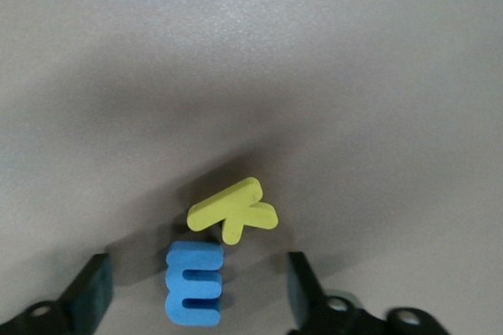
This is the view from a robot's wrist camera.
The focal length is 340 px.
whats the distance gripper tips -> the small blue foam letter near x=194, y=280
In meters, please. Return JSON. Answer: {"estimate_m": 0.019}
